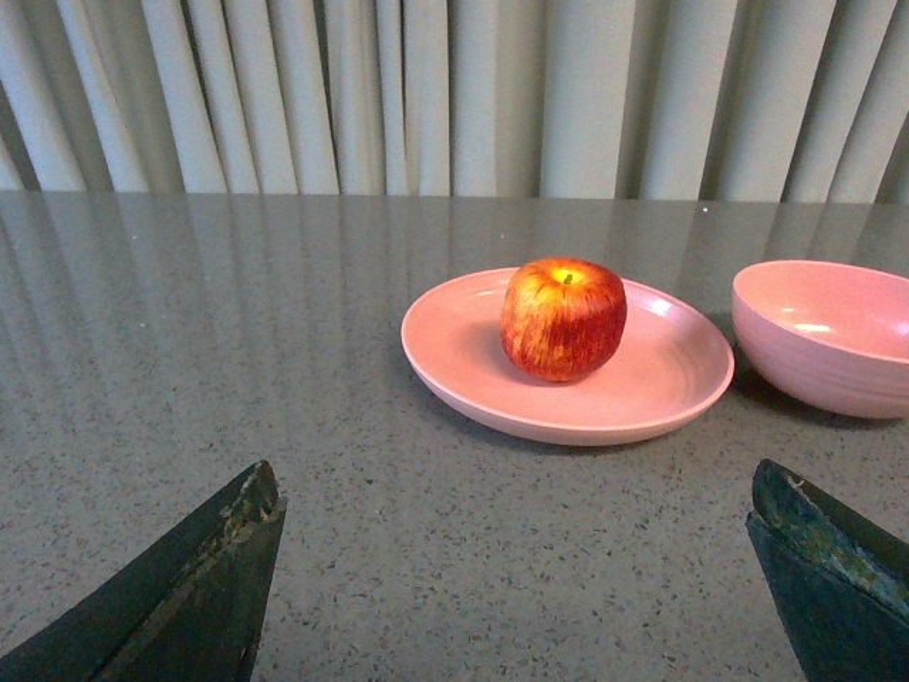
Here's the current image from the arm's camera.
For the plate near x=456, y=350, what's the left/right correction for the gripper? Answer: 0.7 cm to the left
Would the plate remain out ahead of the end effector after it moves 40 cm forward? Answer: no
Left or right: which way must the jaws travel to line up with the apple? Answer: right
Moving forward 50 cm along where it's aimed, does the hand stay short of the apple? Answer: no
